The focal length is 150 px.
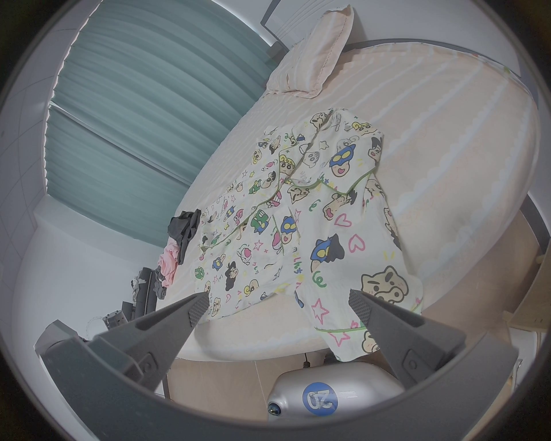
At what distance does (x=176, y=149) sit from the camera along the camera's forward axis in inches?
53.26

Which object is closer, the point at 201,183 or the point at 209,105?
the point at 201,183

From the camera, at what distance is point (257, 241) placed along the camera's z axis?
0.953ft

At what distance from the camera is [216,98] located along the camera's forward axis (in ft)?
3.734

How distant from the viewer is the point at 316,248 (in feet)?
0.620

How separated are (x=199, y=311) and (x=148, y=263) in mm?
2885

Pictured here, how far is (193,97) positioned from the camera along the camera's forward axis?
106.5 cm

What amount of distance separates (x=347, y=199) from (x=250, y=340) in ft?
0.923

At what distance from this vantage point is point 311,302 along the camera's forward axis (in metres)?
0.167

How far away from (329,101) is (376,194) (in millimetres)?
331

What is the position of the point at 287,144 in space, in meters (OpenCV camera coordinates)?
(0.032, -0.186, 0.341)

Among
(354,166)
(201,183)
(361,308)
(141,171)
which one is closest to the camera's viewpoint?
(361,308)

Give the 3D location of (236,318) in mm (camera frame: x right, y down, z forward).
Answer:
(-75, 188, 252)

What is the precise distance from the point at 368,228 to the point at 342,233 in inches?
1.23

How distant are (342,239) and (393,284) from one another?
0.242ft

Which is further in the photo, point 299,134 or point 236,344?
point 299,134

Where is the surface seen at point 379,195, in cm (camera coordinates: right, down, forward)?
(12.2, -2.9, 15.0)

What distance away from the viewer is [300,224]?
222mm

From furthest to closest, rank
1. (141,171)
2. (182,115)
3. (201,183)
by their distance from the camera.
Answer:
(141,171), (182,115), (201,183)

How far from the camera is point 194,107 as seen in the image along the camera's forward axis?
1136mm

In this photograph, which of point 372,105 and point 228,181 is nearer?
point 372,105

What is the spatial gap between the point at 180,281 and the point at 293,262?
601 millimetres

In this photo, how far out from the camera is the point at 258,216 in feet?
1.034
